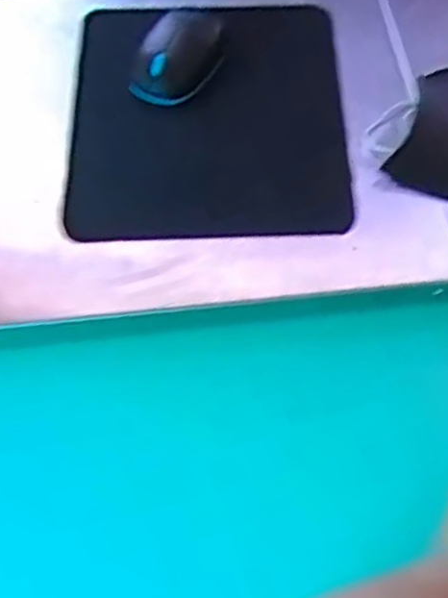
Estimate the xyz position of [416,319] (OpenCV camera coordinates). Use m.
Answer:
(0.135, 0.015, 0.513)

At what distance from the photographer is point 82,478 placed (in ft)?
1.67

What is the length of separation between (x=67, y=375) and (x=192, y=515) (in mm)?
131

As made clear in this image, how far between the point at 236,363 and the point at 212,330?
0.03 meters

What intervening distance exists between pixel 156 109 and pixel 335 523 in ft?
1.12

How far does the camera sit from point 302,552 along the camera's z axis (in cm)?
51.6

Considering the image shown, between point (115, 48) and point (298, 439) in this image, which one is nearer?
point (298, 439)

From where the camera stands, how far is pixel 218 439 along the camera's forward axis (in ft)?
1.71

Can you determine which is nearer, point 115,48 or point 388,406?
point 388,406

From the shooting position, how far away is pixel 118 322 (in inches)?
19.43

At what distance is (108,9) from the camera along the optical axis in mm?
679

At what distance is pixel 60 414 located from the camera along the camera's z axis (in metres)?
0.51

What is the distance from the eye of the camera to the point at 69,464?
510mm

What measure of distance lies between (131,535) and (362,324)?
0.22 m

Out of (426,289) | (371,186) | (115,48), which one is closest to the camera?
(426,289)

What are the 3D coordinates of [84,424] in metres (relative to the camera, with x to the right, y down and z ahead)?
(-0.096, 0.087, 0.513)

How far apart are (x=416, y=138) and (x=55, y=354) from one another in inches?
12.15

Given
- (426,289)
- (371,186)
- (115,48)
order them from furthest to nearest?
1. (115,48)
2. (371,186)
3. (426,289)

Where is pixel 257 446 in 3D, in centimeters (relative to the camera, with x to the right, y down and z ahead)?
(2.4, 10.5, 52.2)

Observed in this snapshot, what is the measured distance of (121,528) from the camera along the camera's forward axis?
1.660 ft

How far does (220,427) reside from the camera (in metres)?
0.52

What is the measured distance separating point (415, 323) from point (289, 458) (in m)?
0.13

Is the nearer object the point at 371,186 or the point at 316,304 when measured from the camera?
the point at 316,304
